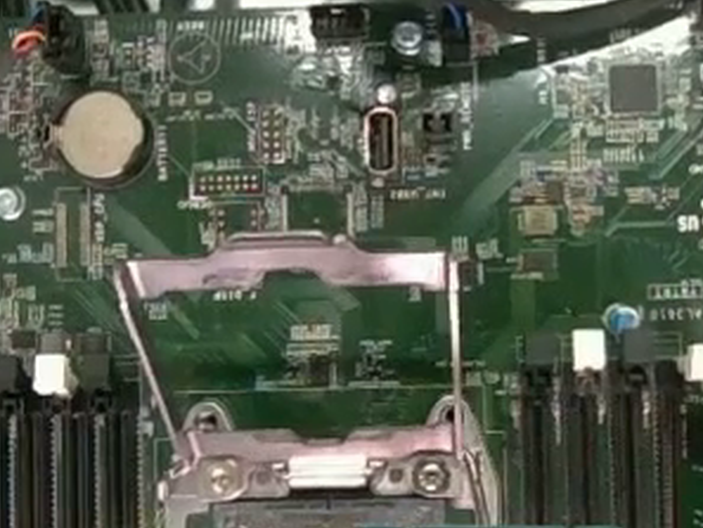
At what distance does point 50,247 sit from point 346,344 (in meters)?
0.073

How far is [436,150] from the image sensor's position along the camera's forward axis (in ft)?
0.712

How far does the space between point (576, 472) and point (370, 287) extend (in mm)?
62

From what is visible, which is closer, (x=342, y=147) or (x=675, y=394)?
(x=675, y=394)

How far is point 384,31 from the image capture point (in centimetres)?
22.1

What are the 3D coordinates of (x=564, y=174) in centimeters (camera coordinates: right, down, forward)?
(4.9, -2.1, 21.3)

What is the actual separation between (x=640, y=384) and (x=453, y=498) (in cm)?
4.8

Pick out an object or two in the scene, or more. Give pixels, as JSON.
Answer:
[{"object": "cpu cover", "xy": [299, 271]}]

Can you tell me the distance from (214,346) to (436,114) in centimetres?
7.3

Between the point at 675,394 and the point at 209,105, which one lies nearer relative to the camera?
the point at 675,394

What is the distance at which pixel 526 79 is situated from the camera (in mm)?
216

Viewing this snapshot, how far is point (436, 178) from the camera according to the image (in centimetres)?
21.6

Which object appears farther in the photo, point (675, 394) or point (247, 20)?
point (247, 20)

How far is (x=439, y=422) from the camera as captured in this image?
21.1 cm

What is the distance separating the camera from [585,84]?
21.5cm

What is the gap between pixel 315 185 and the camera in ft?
0.719

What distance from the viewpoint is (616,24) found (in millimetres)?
207

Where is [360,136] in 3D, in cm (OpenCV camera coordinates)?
(0.3, -3.0, 22.0)
